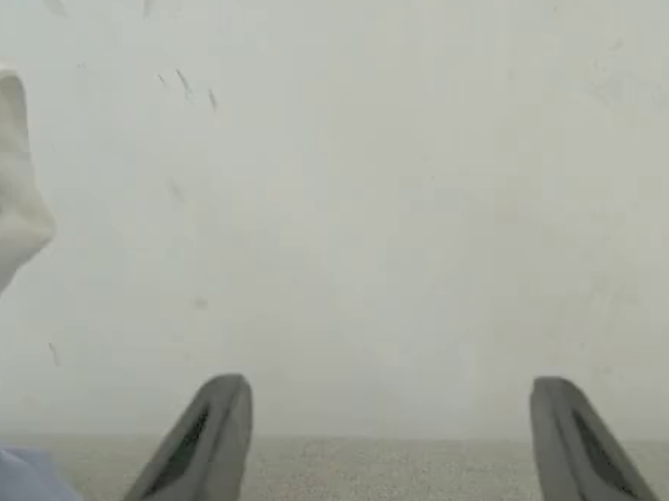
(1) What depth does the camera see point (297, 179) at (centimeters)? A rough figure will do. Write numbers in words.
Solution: Fifty-four centimetres.
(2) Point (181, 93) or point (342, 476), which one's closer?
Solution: Point (342, 476).
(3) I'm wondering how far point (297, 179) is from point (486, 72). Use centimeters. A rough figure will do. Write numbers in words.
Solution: Fifteen centimetres.
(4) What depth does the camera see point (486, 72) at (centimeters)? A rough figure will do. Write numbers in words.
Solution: Fifty centimetres.
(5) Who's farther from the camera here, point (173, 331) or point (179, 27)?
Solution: Point (173, 331).
